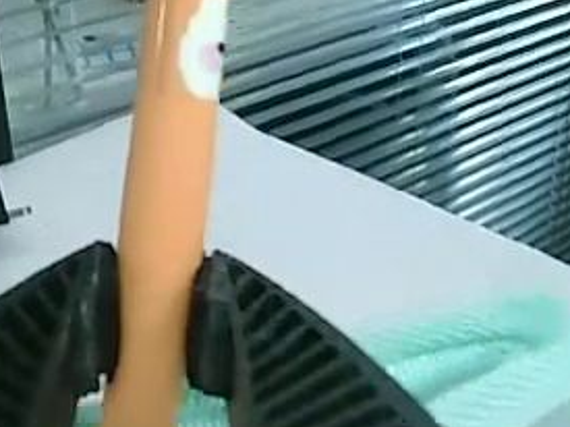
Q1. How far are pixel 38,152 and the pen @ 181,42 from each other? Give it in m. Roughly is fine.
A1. Just about 0.58 m.

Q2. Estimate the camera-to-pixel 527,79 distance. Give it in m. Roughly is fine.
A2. That's 1.16 m.

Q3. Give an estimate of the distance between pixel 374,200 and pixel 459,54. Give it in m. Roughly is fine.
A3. They're about 0.51 m apart.

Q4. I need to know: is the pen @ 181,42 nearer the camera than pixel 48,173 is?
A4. yes

